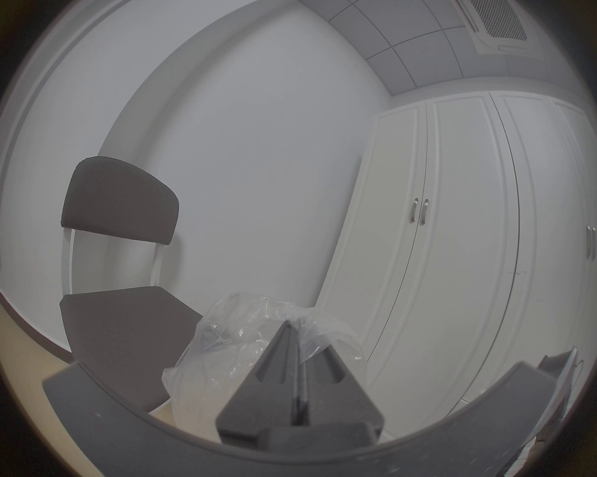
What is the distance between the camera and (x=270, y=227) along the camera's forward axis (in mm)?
856

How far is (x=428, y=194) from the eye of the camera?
0.55 m

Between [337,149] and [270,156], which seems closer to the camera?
[270,156]

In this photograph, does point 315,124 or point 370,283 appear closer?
point 370,283

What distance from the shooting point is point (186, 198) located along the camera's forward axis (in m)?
0.61

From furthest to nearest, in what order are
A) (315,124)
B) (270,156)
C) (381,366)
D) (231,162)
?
(315,124) > (270,156) > (231,162) > (381,366)

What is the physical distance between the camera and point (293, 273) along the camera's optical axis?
3.223 feet

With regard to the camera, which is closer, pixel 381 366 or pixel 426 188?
pixel 381 366

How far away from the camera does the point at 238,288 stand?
807 mm

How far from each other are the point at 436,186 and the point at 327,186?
64.2cm

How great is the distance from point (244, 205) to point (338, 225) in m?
0.66

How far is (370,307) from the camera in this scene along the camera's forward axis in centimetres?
62.3

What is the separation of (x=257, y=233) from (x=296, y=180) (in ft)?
1.23

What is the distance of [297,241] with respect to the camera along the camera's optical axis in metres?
0.96

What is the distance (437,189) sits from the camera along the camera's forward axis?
0.52 metres

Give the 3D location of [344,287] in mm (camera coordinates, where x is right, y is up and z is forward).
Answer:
(228, -243, 761)

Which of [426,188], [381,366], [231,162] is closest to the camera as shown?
[381,366]

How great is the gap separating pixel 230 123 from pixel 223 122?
0.04 m

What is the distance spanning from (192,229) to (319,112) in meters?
1.05

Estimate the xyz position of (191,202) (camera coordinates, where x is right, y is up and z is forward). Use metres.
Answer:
(-0.476, 0.162, 0.624)

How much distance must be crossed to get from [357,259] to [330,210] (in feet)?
1.43

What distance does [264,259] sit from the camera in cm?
86.4

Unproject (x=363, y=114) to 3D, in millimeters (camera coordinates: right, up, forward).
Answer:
(568, 1083, 1126)
